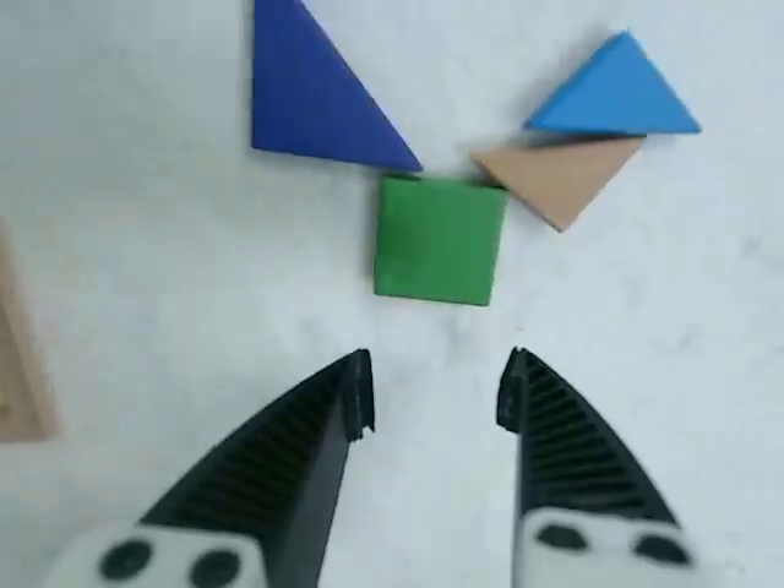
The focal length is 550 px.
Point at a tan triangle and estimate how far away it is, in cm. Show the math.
Location: (559, 178)
Edge pixels: (557, 144), (567, 228)
Apparent span = √((567 - 557)² + (228 - 144)²) = 85 px
Real span ≈ 2.3 cm
Depth = focal length · real span / apparent span = 550 · 2.3 / 85 = 14.9 cm
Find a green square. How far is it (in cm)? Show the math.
Location: (439, 238)
Edge pixels: (376, 232), (499, 244)
Apparent span = √((499 - 376)² + (244 - 232)²) = 124 px
Real span ≈ 3.5 cm
Depth = focal length · real span / apparent span = 550 · 3.5 / 124 = 15.5 cm
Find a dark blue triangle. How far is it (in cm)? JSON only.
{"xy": [311, 97], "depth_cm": 14.5}
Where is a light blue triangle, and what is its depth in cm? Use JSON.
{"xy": [613, 92], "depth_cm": 14.1}
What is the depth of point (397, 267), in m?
0.16
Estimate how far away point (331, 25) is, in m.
0.15
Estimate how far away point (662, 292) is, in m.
0.17
